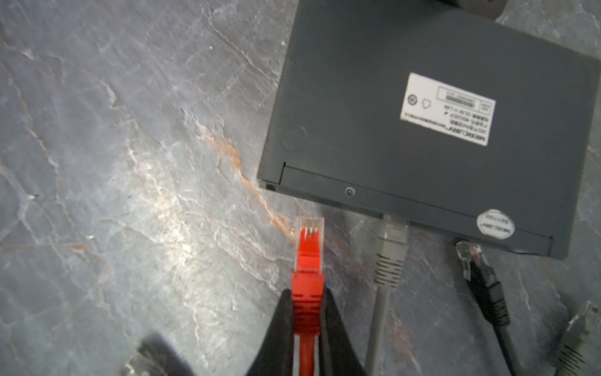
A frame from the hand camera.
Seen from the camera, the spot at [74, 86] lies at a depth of 11.0 centimeters.
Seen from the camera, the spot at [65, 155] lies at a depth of 10.9 centimeters.
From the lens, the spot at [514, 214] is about 10.6 centimeters away.
